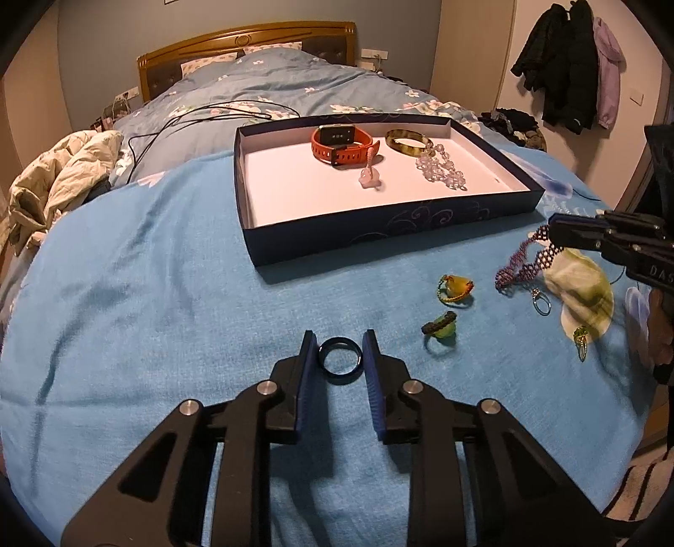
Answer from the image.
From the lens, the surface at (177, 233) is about 18 cm away.
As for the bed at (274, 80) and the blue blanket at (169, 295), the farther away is the bed.
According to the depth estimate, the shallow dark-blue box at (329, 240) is 17 cm from the camera.
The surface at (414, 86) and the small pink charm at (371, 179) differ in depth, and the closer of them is the small pink charm at (371, 179).
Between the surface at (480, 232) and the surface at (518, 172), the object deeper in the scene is the surface at (518, 172).
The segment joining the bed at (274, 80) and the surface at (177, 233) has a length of 107 cm.
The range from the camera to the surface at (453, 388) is 12 cm.
